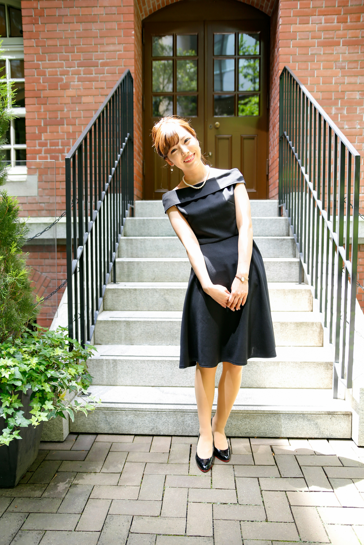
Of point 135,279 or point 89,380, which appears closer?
point 89,380

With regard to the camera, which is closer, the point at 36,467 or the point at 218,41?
the point at 36,467

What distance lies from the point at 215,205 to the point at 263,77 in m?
3.47

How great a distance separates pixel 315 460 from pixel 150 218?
7.68 ft

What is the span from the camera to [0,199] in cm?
206

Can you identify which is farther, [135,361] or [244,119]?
[244,119]

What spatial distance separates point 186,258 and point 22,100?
3.17 m

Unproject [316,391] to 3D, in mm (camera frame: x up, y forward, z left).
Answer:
(-725, 2463, -821)

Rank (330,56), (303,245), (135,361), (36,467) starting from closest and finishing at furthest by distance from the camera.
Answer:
(36,467) < (135,361) < (303,245) < (330,56)

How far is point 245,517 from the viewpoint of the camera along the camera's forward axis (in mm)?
1672

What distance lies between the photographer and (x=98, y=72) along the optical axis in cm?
414

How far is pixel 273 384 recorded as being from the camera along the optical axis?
8.22ft

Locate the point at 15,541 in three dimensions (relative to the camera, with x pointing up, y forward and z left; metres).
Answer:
(-1.04, 1.56, 0.64)

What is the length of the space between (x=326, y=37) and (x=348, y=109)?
737 mm

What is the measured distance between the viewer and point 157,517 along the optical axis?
168cm

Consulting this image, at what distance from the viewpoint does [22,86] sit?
15.5 ft

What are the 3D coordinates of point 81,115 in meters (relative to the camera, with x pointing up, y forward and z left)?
(1.64, 4.22, 1.05)

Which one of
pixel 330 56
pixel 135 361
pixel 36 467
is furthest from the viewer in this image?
pixel 330 56

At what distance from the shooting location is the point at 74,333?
8.07 feet

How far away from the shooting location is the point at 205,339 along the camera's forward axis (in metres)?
1.90

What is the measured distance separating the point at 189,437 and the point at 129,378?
52cm

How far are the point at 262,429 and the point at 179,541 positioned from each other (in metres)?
0.87

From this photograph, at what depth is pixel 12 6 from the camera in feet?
15.1
